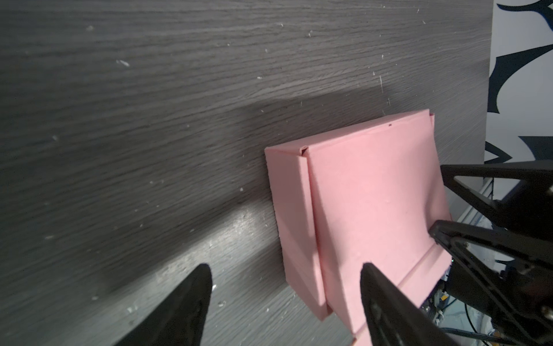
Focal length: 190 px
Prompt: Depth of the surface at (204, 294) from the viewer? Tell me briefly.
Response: Looks like 0.091 metres.

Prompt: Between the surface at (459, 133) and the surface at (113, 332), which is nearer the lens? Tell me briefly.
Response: Going with the surface at (113, 332).

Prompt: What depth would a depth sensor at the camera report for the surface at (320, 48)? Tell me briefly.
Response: 0.148 metres, roughly.

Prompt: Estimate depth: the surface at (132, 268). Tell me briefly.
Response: 0.099 metres from the camera.

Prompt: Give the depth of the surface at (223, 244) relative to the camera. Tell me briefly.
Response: Around 0.123 metres.

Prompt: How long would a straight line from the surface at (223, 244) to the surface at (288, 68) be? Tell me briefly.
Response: About 0.119 metres apart.

